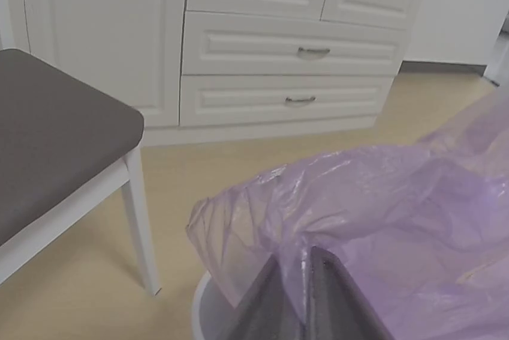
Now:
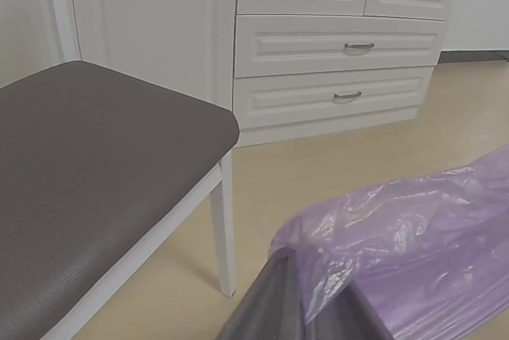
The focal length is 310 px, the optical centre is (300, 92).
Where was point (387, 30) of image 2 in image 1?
[344, 37]
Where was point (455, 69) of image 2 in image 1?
[421, 80]
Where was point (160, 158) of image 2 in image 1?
[55, 154]
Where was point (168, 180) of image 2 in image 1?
[56, 177]
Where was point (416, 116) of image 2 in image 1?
[374, 125]
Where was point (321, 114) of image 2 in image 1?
[272, 117]
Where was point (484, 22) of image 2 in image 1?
[456, 35]
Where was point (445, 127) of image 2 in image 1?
[402, 138]
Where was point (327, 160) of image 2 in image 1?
[274, 163]
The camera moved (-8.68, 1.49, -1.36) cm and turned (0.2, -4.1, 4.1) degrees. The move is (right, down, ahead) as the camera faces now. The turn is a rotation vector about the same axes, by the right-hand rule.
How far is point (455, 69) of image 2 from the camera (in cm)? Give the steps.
Match in image 1: (421, 80)
Lens distortion: too large to triangulate
Estimated depth ≈ 196.8 cm
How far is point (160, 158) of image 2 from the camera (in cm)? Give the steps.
Match in image 1: (55, 154)
Lens distortion: too large to triangulate
Estimated depth ≈ 29.8 cm
